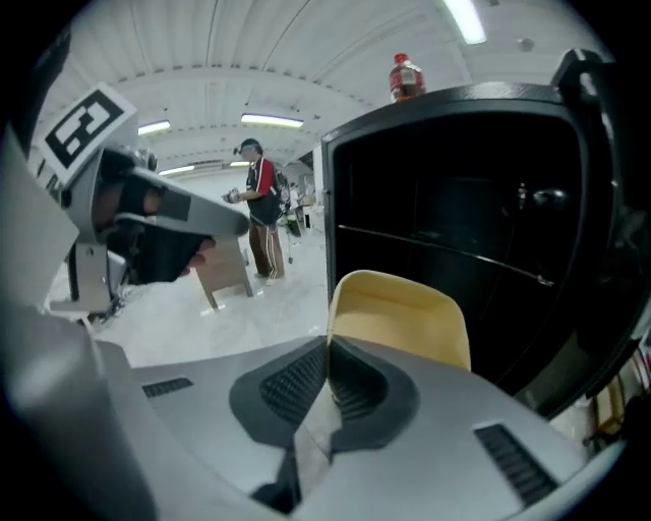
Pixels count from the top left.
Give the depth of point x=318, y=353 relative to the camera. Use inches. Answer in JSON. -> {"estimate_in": 3.5}
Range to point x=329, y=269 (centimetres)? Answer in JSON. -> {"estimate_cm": 33.0}
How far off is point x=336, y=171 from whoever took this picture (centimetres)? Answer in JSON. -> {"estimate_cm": 24.6}
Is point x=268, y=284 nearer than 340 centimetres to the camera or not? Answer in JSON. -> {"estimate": true}
